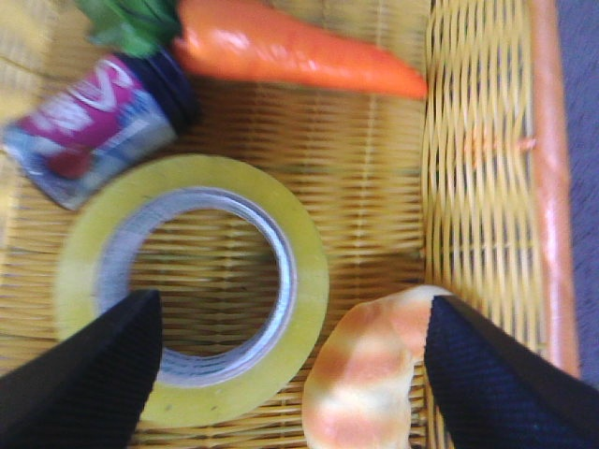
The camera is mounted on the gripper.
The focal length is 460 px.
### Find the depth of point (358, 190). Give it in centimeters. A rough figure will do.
Looks like 27 cm.

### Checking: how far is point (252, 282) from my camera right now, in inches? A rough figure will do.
Somewhere near 9 in.

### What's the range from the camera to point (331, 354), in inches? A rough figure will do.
Approximately 8 in.

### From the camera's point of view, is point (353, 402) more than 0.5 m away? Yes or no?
no

